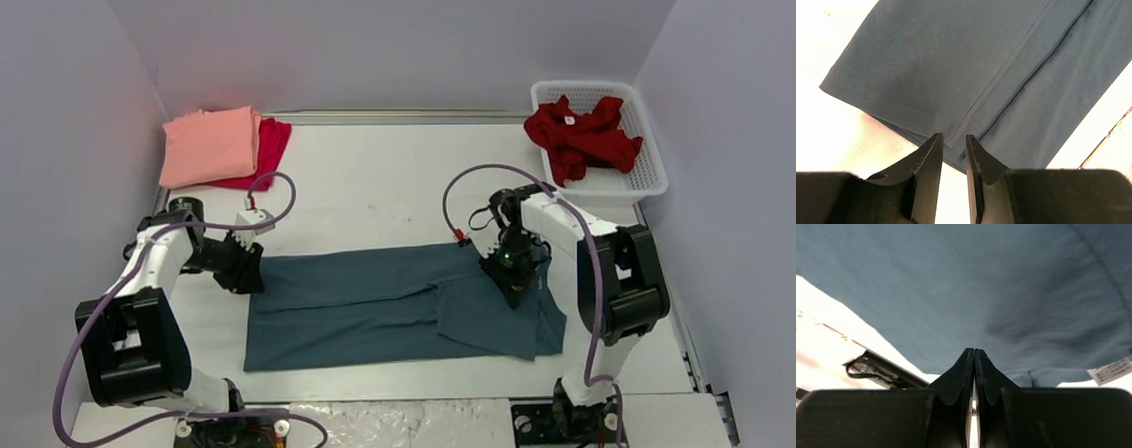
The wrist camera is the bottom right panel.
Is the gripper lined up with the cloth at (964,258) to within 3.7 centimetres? No.
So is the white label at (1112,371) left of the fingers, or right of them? Right.
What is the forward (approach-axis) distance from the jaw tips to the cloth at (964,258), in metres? ~0.023 metres.
